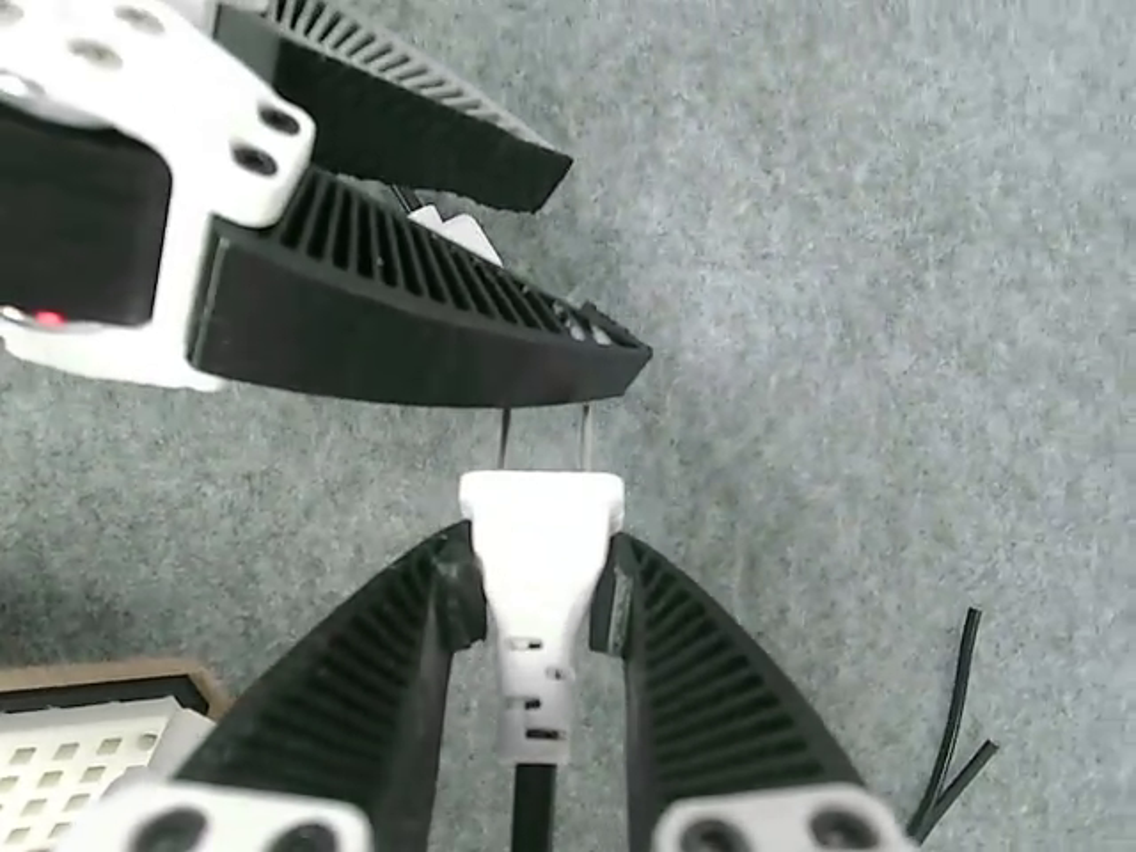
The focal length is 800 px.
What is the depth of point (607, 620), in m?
0.126
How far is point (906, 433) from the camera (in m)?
0.330
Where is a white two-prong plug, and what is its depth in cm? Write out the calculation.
Pixel: (542, 526)
Edges: (541, 471), (541, 760)
Size in the image = 760 - 471 = 289 px
True size ≈ 4.7 cm
Depth = focal length * true size / size in the image = 800 * 4.7 / 289 = 13.0 cm
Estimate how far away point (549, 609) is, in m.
0.128
